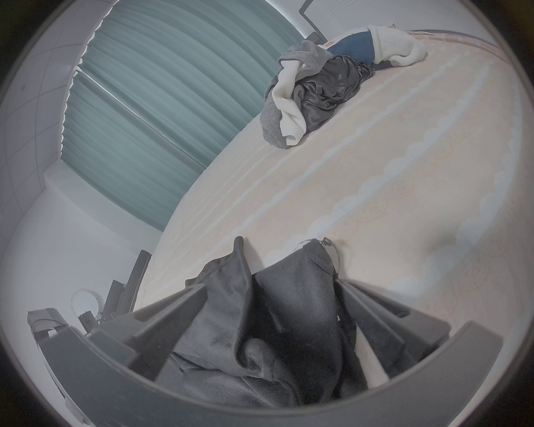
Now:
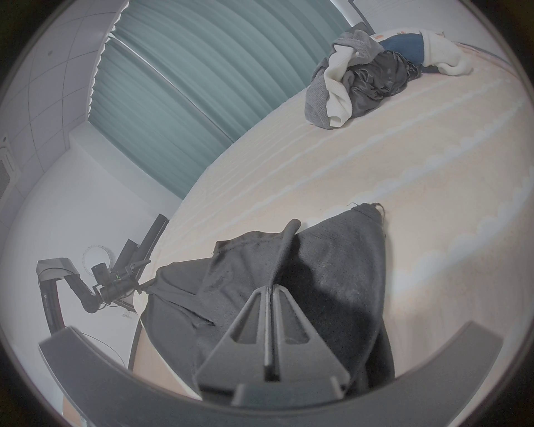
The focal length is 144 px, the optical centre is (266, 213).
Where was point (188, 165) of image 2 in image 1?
[164, 196]
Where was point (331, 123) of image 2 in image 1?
[287, 142]
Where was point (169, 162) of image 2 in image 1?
[144, 195]
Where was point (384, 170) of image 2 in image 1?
[341, 187]
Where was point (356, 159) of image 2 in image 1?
[313, 179]
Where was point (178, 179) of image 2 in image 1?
[156, 211]
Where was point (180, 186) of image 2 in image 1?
[159, 219]
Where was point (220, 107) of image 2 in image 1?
[188, 135]
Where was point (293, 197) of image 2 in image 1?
[256, 228]
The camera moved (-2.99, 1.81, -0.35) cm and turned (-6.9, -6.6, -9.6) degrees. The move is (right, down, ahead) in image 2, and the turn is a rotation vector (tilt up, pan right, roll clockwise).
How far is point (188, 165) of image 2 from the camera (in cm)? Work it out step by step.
Same point in image 1: (164, 196)
Lens distortion: too large to triangulate
Depth: about 189.9 cm
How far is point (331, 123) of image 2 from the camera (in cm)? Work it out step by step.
Same point in image 1: (287, 142)
Lens distortion: too large to triangulate
Depth: about 22.1 cm
